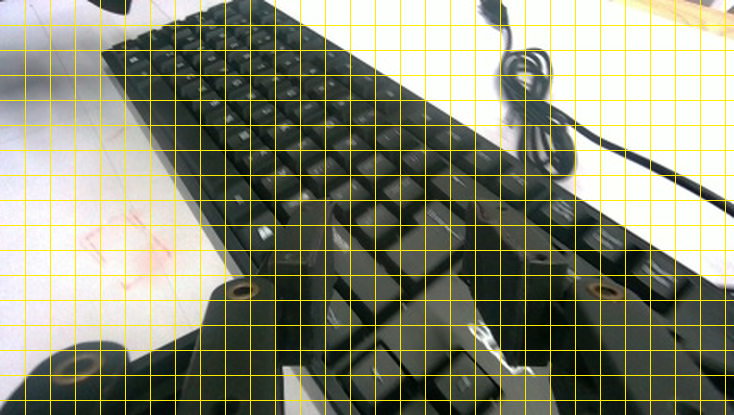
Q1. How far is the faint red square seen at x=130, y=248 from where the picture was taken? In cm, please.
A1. Approximately 17.8 cm.

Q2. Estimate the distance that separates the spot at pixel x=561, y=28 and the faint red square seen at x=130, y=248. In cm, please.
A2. Close to 32.9 cm.

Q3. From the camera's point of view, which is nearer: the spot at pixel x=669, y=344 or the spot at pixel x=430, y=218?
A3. The closer one is the spot at pixel x=669, y=344.

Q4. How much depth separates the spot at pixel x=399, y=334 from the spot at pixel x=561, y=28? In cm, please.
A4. It's 16.3 cm farther away.

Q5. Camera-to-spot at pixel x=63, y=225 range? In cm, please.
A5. 18.8 cm, roughly.

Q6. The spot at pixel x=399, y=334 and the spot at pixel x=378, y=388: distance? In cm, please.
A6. About 1.9 cm, straight-line.

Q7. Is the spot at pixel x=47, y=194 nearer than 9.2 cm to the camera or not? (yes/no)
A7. no

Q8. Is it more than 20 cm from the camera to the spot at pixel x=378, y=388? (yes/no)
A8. no

